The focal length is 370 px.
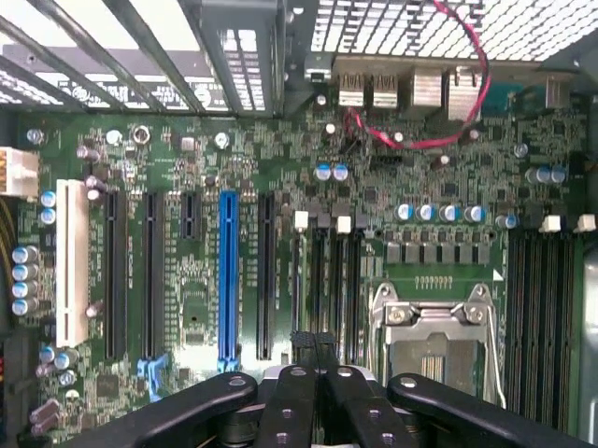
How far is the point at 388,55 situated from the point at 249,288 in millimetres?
138

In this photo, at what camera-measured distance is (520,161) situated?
0.21 meters

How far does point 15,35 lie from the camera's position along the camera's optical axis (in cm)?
11.7

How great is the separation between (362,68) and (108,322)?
187mm

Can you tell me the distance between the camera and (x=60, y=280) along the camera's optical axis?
0.19m

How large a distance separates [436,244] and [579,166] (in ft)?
0.32

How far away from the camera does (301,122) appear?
20.5cm

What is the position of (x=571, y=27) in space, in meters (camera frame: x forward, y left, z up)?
(0.143, -0.107, 0.079)

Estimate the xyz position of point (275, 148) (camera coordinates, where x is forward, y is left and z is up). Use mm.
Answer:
(205, 13, 44)

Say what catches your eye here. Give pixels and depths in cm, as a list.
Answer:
- bare processor socket (434, 341): 20.8 cm
- white latches (301, 220): 18.8 cm
- motherboard (234, 168): 20.4 cm

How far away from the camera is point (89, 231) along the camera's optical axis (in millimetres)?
200

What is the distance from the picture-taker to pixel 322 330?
0.678 ft

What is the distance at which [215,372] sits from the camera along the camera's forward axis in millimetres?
206

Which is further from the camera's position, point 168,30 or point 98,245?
point 98,245

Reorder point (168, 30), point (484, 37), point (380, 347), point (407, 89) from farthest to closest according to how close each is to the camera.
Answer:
1. point (380, 347)
2. point (407, 89)
3. point (484, 37)
4. point (168, 30)

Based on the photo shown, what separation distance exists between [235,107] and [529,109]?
0.16 m

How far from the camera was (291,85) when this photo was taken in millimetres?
199

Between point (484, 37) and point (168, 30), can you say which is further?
point (484, 37)
